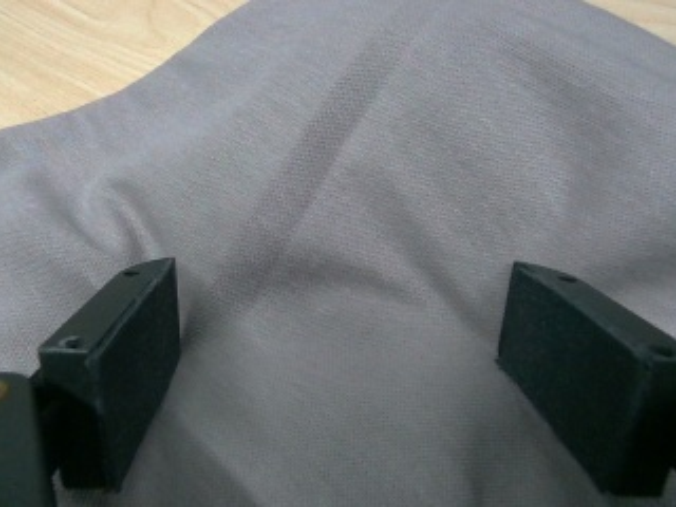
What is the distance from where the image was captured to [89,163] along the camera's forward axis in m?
0.115

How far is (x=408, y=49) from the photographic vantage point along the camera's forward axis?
11.4cm

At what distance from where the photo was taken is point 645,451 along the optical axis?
2.71 inches

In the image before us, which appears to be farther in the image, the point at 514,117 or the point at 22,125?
the point at 22,125

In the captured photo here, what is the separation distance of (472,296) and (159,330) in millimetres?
62

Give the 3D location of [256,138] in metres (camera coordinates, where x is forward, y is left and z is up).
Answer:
(0.106, 0.019, 0.027)

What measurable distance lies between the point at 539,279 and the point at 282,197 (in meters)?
0.053

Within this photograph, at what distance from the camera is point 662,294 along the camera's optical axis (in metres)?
0.101

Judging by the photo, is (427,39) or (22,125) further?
(22,125)

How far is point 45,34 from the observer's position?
0.555 ft

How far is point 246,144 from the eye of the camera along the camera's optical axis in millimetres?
105

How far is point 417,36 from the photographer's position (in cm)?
11.6

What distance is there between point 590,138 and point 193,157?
0.100m

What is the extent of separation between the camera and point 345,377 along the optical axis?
0.090 metres

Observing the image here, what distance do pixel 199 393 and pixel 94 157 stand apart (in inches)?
2.85

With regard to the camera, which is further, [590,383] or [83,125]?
[83,125]

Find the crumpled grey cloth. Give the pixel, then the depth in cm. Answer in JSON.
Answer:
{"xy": [398, 180], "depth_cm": 10.3}

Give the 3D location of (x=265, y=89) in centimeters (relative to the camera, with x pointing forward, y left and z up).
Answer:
(11.4, 1.8, 4.1)
